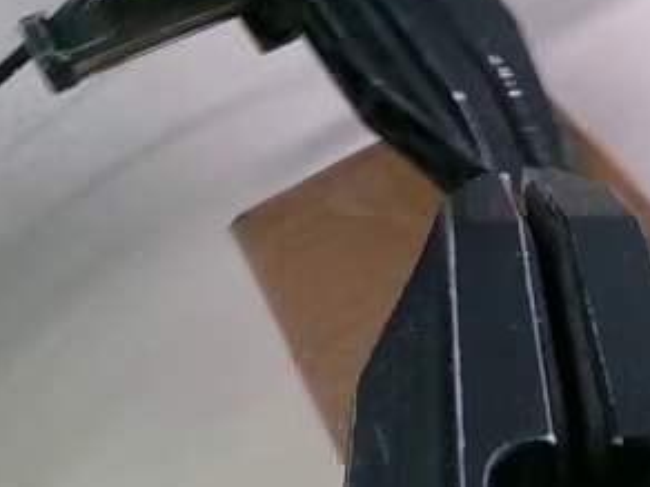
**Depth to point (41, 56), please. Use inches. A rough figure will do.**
about 6 in

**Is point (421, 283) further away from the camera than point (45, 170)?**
no

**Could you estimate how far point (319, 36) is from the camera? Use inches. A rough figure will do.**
about 6 in

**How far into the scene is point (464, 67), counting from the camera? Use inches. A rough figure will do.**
about 6 in

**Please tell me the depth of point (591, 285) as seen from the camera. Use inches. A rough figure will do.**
about 3 in

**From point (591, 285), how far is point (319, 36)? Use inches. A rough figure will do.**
about 4 in

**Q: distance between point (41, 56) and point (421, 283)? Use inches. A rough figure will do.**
about 4 in

